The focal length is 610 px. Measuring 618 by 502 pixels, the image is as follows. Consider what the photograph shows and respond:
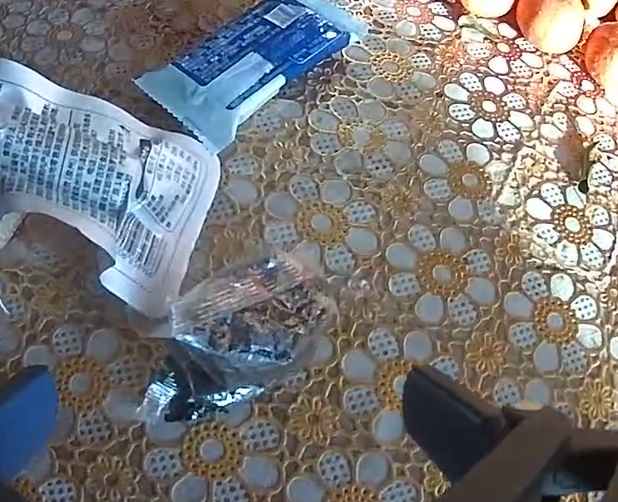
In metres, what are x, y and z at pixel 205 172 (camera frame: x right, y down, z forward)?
(-0.038, -0.029, 0.227)

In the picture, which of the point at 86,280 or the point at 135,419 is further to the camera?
the point at 86,280

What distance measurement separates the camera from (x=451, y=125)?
0.864 feet

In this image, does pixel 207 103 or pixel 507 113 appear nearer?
pixel 207 103

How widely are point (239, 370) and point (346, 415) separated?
0.173 ft

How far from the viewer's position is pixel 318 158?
245mm

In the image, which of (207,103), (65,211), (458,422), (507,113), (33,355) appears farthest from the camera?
(507,113)

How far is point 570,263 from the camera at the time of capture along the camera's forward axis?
9.32 inches

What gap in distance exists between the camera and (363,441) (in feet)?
0.638

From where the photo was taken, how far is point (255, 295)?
169 millimetres

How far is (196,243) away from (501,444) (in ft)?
0.514

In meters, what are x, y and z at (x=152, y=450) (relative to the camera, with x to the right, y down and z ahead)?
(-0.048, 0.063, 0.184)

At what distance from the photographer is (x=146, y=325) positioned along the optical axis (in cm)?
20.4

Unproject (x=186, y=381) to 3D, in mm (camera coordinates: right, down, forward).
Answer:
(-35, 39, 177)

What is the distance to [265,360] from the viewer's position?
16.4 centimetres

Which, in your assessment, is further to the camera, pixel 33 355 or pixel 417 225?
pixel 417 225

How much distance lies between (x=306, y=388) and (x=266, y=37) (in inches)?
5.83

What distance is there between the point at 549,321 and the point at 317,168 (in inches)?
4.27

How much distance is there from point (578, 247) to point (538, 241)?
0.019m

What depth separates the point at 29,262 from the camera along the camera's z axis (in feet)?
0.682

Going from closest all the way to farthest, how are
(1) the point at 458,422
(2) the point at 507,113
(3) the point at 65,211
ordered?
(1) the point at 458,422 < (3) the point at 65,211 < (2) the point at 507,113

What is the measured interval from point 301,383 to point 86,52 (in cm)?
17.7

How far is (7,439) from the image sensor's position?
9.7cm
